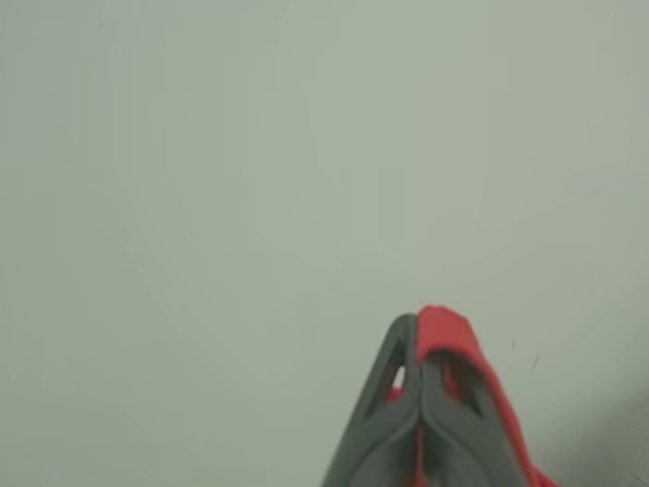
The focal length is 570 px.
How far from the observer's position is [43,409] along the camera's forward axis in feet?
1.612

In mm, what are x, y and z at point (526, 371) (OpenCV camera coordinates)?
(251, 158, 662)

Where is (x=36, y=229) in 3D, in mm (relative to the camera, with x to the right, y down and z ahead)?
(-210, -8, 456)

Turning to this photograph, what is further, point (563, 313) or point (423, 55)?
point (563, 313)

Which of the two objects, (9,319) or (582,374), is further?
(582,374)

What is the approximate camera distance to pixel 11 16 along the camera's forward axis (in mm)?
414

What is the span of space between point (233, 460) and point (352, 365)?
0.495ft

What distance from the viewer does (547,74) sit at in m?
0.557

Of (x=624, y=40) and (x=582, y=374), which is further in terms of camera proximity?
(x=582, y=374)

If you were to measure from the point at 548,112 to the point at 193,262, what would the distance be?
378 millimetres

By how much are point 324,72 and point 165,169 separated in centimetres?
14.9

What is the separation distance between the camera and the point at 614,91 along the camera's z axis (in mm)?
588

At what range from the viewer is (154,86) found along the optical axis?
1.487 ft

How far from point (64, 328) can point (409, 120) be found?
340 mm

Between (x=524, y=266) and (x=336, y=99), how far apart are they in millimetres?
285

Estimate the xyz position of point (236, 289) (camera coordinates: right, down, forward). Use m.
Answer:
(-0.075, 0.042, 0.517)

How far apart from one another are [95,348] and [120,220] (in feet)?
0.362

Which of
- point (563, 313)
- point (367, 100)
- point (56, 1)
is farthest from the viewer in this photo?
point (563, 313)

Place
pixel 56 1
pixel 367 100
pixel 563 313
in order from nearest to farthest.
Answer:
pixel 56 1, pixel 367 100, pixel 563 313

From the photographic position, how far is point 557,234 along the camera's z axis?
62.0 cm

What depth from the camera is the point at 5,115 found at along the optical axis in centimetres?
43.0

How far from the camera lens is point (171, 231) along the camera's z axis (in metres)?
0.487

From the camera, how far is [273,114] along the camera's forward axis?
1.598 feet
